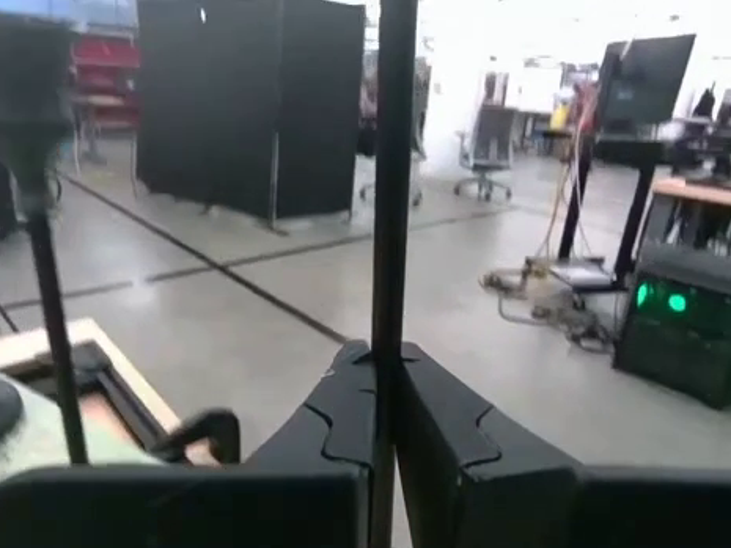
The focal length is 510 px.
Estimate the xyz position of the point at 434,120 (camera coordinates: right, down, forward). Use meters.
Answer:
(0.776, -1.750, 5.854)

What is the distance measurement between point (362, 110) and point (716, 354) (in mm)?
3232

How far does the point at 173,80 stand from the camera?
13.592 feet

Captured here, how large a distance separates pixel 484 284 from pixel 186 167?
2.73 metres

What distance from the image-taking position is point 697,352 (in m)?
2.24

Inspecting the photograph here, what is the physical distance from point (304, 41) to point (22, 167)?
379.5 centimetres

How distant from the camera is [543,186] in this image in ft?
20.20

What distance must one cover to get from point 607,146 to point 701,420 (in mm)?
1472

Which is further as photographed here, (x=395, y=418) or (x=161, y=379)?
(x=161, y=379)

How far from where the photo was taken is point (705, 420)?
2.13m

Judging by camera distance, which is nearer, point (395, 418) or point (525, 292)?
point (395, 418)

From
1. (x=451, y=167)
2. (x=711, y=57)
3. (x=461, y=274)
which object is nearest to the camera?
(x=461, y=274)

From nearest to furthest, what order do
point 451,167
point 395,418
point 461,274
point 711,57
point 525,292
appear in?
point 395,418
point 525,292
point 461,274
point 711,57
point 451,167

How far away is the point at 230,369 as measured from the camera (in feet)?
6.88

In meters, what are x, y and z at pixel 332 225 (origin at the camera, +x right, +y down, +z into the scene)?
(-0.284, -0.408, 4.281)

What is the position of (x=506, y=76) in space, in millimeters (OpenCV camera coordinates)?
(1563, -2202, 5766)

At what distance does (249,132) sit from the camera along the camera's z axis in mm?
3777

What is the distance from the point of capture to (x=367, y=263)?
11.609 feet

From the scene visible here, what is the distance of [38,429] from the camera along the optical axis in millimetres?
229

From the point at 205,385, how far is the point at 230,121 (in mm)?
2532

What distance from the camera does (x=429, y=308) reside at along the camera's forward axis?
115.55 inches

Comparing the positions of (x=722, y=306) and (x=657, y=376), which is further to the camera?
(x=657, y=376)
